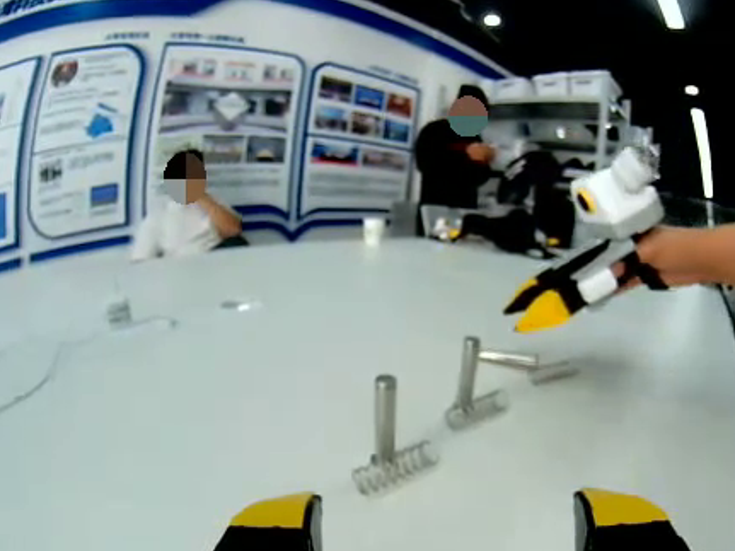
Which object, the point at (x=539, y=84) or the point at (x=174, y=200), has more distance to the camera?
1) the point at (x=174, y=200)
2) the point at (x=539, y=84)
2
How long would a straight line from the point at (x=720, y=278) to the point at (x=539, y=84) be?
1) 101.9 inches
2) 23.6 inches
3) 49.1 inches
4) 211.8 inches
1
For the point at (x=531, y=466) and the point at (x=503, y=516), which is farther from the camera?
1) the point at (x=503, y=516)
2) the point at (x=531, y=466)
2
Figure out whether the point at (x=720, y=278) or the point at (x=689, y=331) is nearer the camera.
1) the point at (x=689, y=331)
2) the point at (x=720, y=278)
2
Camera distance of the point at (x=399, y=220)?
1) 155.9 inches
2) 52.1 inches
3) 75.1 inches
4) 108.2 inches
4
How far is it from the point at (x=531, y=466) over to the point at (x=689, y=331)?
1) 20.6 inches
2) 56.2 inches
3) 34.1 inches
1
